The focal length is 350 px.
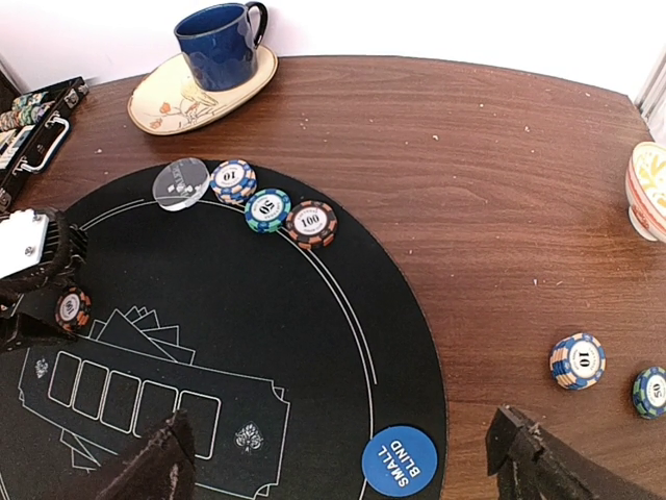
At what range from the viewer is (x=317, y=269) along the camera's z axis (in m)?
0.27

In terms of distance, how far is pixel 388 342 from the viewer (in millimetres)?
240

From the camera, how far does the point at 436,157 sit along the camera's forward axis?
12.78 inches

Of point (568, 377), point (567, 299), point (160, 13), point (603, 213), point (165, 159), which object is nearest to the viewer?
point (568, 377)

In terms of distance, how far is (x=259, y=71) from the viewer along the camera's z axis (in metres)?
0.39

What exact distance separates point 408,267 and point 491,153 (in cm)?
15.9

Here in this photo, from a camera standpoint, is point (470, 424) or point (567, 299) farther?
point (567, 299)

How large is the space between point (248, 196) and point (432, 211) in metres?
0.16

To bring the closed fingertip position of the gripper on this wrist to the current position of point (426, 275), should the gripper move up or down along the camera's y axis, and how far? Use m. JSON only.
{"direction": "up", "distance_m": 0.033}

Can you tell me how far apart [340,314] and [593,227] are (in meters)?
0.25

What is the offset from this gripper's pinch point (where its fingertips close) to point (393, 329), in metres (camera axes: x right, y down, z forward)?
(0.038, 0.004, 0.152)

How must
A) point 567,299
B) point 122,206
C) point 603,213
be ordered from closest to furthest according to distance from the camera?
point 567,299 → point 603,213 → point 122,206

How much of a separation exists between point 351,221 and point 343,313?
0.08m

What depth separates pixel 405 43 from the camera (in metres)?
0.41

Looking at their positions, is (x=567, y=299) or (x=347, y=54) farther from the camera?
(x=347, y=54)

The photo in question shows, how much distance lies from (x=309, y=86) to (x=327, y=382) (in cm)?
33.0

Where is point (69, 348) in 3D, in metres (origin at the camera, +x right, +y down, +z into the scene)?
(-0.243, 0.091, 0.246)

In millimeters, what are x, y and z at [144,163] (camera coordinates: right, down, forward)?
(-221, -96, 353)

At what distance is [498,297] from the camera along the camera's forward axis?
0.25 metres

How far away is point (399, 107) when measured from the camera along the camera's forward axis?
36.4 cm

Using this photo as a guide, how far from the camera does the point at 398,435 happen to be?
0.20 metres

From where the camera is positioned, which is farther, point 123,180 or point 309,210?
point 123,180

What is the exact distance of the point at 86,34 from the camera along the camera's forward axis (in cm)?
39.9

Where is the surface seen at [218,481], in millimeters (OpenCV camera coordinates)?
(-82, 160, 195)

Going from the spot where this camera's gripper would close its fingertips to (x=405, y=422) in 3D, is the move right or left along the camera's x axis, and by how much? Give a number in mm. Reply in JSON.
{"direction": "right", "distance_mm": 43}

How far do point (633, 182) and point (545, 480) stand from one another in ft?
0.99

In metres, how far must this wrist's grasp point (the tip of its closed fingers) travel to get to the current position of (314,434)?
0.14
